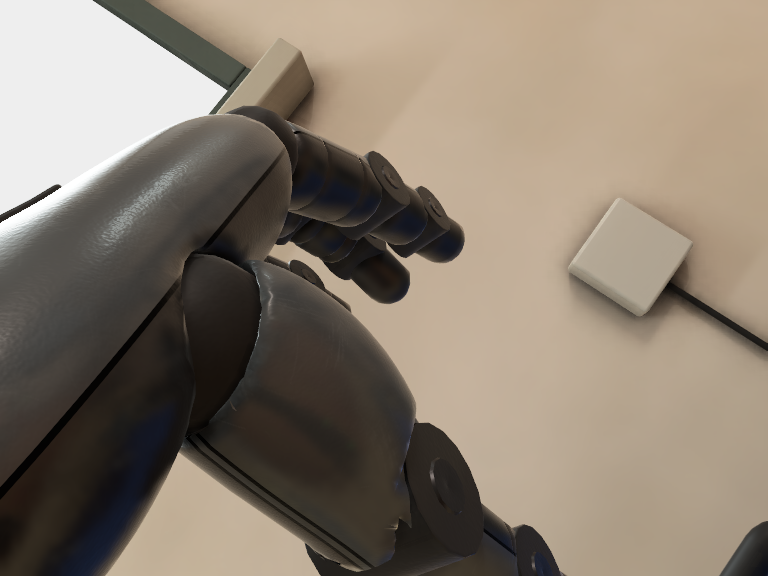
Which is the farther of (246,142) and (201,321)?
(246,142)

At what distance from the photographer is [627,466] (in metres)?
0.64

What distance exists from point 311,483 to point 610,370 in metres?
0.62

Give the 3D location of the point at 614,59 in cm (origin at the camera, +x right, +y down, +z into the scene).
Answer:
(25.3, -25.1, 73.5)

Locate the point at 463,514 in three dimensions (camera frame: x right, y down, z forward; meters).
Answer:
(0.013, 0.037, 0.110)

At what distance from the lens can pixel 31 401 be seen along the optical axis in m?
0.06

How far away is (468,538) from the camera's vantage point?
0.352ft

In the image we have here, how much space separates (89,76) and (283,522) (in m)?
0.82

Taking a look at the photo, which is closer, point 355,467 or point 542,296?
point 355,467

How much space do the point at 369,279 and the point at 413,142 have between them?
551 millimetres

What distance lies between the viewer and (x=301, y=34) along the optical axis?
78.4 centimetres

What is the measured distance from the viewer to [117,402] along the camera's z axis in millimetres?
67

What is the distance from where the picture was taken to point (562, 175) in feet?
2.33

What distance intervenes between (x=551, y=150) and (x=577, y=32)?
0.14 metres

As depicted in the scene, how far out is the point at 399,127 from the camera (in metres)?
0.74

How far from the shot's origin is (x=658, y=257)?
65.1 centimetres

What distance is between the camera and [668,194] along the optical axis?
695 mm

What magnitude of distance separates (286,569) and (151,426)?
0.64m

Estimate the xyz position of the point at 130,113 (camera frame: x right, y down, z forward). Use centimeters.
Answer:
(-29.4, -20.3, 77.9)

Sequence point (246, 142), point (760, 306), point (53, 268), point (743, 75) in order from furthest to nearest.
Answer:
point (743, 75), point (760, 306), point (246, 142), point (53, 268)

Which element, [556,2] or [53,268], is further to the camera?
[556,2]

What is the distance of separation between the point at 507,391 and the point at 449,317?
9.4cm

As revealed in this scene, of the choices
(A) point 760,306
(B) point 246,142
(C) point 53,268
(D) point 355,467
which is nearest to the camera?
(C) point 53,268
